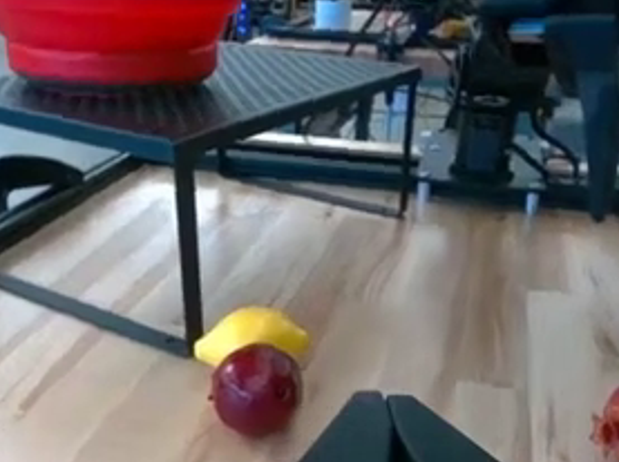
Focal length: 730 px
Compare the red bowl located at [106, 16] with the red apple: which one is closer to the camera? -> red apple
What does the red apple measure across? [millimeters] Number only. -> 45
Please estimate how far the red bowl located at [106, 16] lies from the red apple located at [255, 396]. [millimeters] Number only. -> 241
